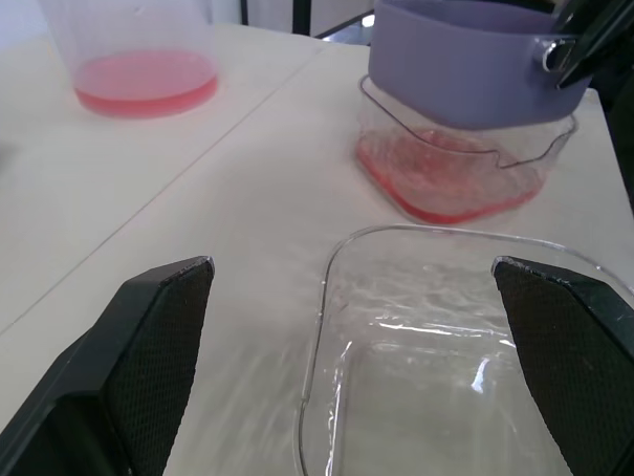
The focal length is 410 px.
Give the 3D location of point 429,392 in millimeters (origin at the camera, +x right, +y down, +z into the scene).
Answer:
(62, 85, 225)

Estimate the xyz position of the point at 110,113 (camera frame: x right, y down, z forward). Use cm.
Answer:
(-22.4, -13.5, 44.2)

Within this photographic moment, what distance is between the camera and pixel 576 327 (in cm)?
7.0

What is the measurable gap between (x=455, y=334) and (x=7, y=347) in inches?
10.41

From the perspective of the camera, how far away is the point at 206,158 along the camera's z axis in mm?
388

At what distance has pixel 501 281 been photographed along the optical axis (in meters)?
0.100

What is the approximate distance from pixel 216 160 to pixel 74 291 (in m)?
0.173

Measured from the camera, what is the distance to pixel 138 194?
344 mm

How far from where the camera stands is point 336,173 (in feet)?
1.231

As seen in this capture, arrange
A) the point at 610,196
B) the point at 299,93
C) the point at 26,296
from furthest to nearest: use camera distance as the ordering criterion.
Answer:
the point at 299,93 → the point at 610,196 → the point at 26,296

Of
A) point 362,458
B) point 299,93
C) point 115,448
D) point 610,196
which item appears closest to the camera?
point 115,448

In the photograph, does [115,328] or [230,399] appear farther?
[230,399]

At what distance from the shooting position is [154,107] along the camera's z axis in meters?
0.448

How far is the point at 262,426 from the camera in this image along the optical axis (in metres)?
0.204

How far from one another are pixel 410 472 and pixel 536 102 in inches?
9.27

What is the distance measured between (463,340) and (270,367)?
0.388 feet

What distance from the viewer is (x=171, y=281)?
0.077m

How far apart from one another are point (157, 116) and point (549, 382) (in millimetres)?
457

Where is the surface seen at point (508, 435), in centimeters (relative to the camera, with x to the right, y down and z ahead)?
(9.9, 10.2, 21.0)

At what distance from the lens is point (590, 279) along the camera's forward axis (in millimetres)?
74

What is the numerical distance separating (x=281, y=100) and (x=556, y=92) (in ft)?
0.996

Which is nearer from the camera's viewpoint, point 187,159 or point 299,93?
point 187,159

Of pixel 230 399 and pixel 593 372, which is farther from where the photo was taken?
pixel 230 399
